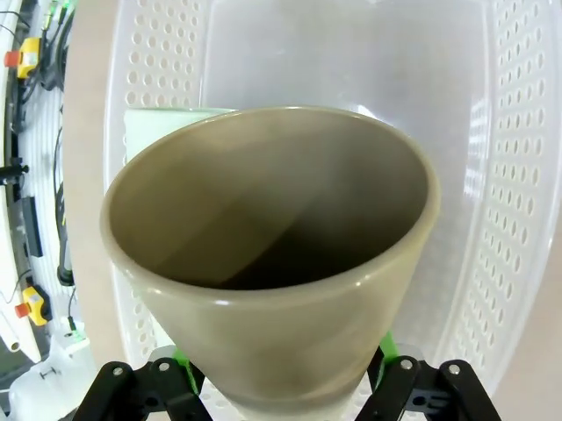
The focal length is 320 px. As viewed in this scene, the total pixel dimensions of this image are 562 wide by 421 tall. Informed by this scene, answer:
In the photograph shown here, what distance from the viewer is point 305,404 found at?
3.67 inches

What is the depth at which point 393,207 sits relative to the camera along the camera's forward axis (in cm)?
10.7

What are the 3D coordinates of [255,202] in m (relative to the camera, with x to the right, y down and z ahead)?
(-0.011, -0.008, 0.136)

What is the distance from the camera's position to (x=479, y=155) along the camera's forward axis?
5.98 inches

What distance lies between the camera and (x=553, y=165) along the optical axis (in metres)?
0.133

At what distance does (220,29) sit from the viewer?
0.196 meters

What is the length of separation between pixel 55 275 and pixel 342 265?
0.750 metres

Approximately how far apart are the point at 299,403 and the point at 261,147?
0.096 metres

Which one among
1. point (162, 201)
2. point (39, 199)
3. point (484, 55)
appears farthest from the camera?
point (39, 199)

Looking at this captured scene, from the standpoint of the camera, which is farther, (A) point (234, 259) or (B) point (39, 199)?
(B) point (39, 199)

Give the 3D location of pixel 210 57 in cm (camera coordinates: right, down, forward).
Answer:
(-5.2, -11.7, 20.3)

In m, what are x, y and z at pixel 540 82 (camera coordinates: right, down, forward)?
(0.148, -0.080, 0.127)

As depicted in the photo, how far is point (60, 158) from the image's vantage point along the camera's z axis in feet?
1.714

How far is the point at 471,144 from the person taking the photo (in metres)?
0.153

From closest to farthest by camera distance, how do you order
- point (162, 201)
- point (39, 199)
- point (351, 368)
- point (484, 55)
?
point (351, 368), point (162, 201), point (484, 55), point (39, 199)

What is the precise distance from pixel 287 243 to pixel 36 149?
0.724 meters

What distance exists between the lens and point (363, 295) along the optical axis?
62 mm

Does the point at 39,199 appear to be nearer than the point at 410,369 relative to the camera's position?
No

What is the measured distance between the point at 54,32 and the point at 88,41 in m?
0.335

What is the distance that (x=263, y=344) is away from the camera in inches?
2.56

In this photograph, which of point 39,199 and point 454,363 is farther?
point 39,199

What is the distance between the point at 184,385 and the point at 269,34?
0.656 feet

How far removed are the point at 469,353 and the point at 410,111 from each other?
0.514 ft
